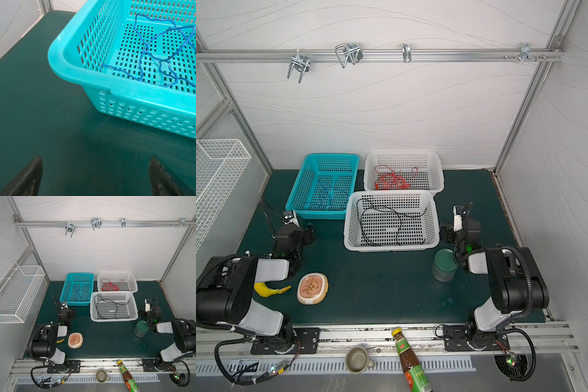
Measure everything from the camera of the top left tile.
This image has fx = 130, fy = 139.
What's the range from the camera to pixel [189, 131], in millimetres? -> around 148 millimetres
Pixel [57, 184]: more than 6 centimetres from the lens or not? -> yes
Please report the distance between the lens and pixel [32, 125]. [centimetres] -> around 18.2 centimetres
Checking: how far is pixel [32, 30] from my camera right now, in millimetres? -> around 330 millimetres
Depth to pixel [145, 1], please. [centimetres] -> around 31.0 centimetres
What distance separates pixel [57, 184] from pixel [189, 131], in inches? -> around 6.3 inches
